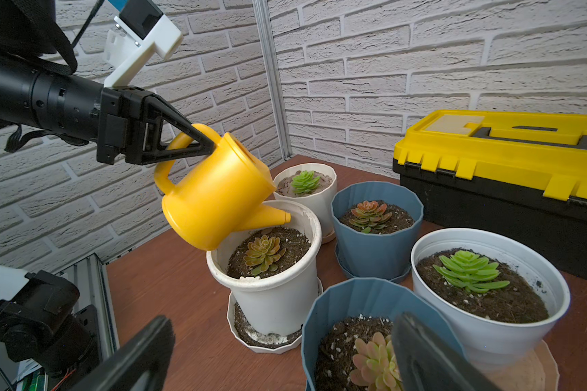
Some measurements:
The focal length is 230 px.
the white pot located at (496, 343) from fingertips, gripper axes - Right: 20 centimetres; down: 12 centimetres; forward: 7 centimetres
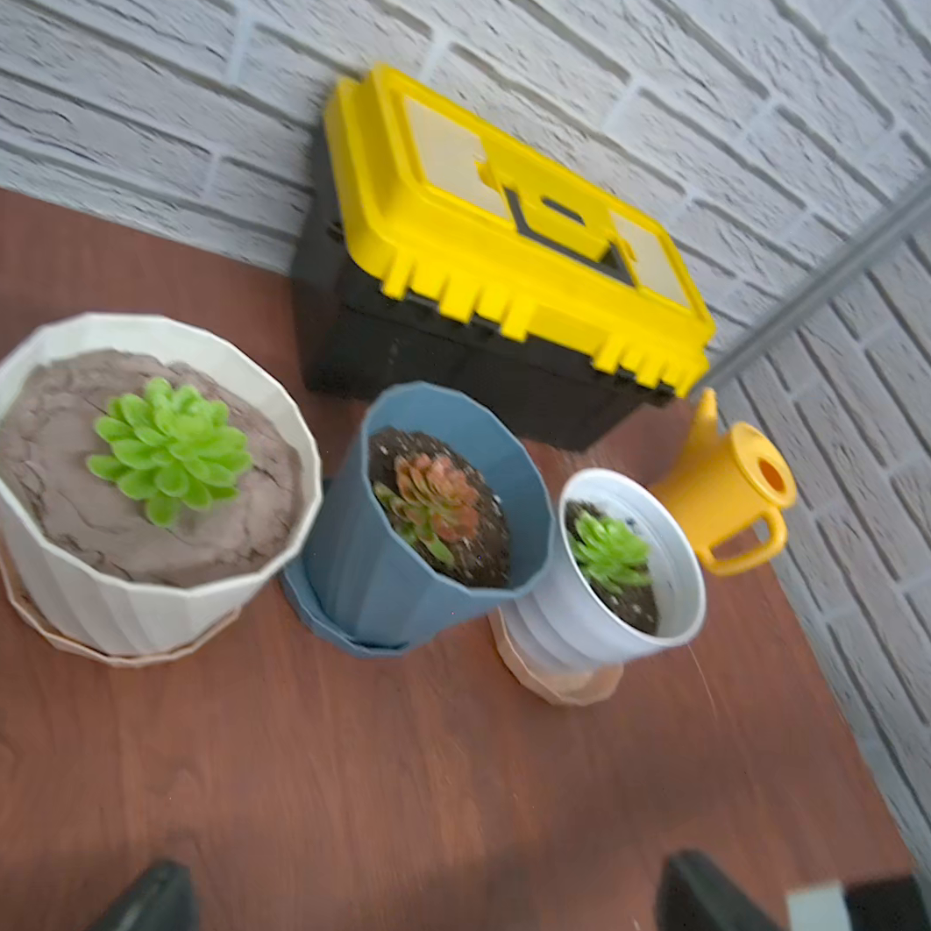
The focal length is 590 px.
the toolbox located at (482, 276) from fingertips, gripper axes - Right: 4 centimetres; up: 5 centimetres; forward: 40 centimetres
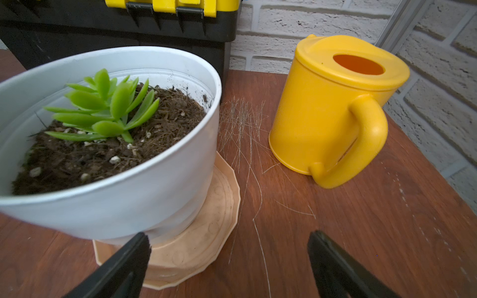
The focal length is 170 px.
the small white pot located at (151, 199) from fingertips, gripper axes - Left: 4 centimetres; up: 3 centimetres; back: 0 centimetres
